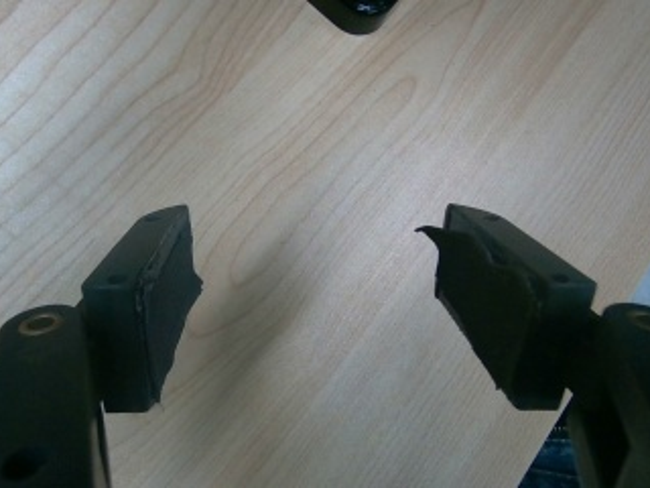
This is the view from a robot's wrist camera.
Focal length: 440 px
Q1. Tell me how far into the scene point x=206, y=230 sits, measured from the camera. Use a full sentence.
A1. Along the camera's viewing axis, point x=206, y=230 is 14.8 centimeters out.

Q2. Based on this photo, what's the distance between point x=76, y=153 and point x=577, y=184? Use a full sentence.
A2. The vector from point x=76, y=153 to point x=577, y=184 has a length of 19.2 centimeters.

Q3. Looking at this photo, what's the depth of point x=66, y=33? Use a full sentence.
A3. In this image, the depth of point x=66, y=33 is roughly 14.0 centimeters.

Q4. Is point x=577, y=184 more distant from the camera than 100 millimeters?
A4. Yes.

